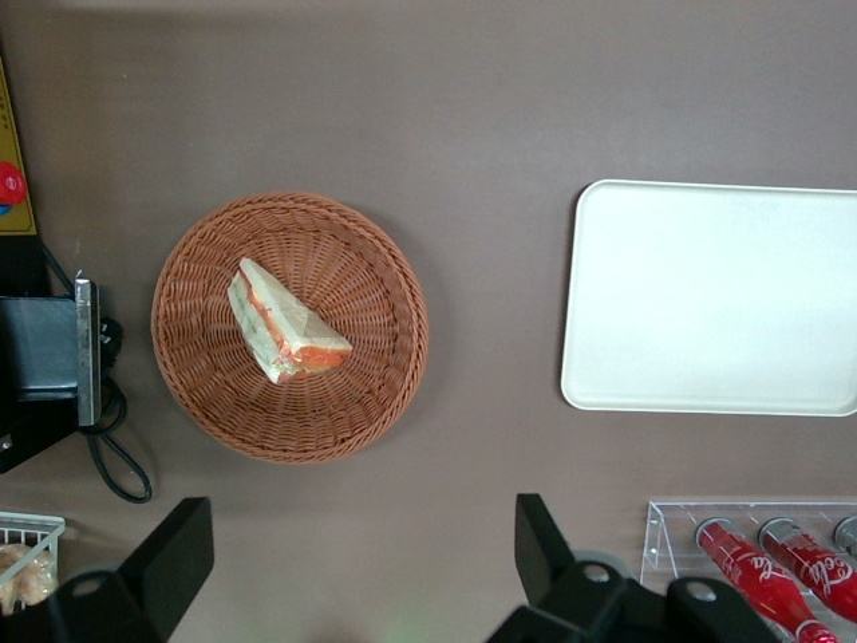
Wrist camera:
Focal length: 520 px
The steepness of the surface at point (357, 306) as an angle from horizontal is 3°.
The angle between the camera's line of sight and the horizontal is 79°.
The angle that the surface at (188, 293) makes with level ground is 57°.
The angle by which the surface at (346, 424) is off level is 52°.
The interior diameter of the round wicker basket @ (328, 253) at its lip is 10.8 inches.
